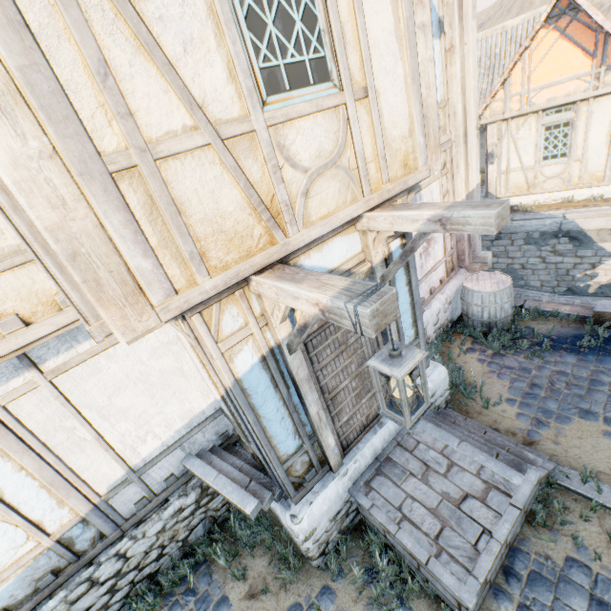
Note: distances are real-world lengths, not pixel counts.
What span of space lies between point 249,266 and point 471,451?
12.4 feet

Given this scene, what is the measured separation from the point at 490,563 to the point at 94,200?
15.0 feet

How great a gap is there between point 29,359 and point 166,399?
5.16 feet

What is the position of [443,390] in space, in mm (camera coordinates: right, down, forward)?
(2334, 1445, 5168)

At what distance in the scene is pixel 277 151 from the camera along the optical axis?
2.48m

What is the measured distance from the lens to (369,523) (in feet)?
13.6

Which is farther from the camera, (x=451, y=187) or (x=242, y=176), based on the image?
(x=451, y=187)

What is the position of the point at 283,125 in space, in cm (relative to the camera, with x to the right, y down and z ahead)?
(-18, -145, 246)

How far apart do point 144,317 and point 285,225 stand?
1.35 metres

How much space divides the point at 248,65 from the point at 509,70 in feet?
38.3

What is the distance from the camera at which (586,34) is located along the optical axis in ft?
29.8

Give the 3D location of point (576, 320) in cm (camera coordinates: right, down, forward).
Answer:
(566, 31, 639)

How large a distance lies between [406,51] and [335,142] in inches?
51.5

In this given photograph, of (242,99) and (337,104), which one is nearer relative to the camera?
(242,99)

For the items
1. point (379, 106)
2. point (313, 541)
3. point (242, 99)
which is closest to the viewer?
point (242, 99)

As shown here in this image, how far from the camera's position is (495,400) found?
5367 mm

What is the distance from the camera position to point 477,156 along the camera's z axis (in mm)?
6797

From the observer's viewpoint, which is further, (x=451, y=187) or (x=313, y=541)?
(x=451, y=187)

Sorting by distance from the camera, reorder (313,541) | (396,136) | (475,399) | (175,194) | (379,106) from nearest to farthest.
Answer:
(175,194)
(379,106)
(396,136)
(313,541)
(475,399)

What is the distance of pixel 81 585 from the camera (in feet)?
12.6

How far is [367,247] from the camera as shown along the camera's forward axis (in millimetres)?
3543

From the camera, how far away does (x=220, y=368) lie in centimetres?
279

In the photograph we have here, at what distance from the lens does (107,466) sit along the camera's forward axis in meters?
3.88
